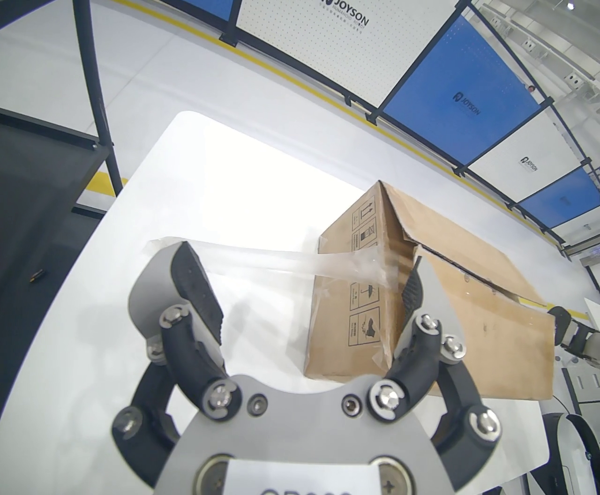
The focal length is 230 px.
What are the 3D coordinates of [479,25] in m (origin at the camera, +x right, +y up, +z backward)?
(1.413, 1.808, -1.591)

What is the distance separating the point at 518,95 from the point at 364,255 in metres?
3.15

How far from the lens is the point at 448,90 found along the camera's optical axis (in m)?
2.06

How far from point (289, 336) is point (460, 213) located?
2.74m

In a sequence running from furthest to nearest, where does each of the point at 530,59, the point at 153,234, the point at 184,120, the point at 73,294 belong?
1. the point at 530,59
2. the point at 184,120
3. the point at 153,234
4. the point at 73,294

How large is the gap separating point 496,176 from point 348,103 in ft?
7.67

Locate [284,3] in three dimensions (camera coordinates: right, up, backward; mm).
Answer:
(-158, 1820, -1549)

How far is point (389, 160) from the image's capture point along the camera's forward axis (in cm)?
212.4

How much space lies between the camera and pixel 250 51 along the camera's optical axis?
1.82 metres

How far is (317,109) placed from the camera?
190.5 cm

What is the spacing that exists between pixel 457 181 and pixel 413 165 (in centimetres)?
87.1

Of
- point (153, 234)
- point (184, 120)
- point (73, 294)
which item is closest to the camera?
point (73, 294)

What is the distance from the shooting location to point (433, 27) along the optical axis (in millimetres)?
1636

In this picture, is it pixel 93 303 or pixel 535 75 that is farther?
pixel 535 75

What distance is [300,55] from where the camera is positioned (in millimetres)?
1841

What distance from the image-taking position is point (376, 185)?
0.30 meters

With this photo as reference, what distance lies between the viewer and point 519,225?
3.28 metres

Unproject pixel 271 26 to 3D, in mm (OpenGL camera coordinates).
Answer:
(-271, 1753, -1670)

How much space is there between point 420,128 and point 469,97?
51.2cm

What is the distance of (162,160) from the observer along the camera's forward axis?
1.144 feet

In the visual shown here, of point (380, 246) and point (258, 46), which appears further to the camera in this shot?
point (258, 46)

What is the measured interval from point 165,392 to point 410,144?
3.03m
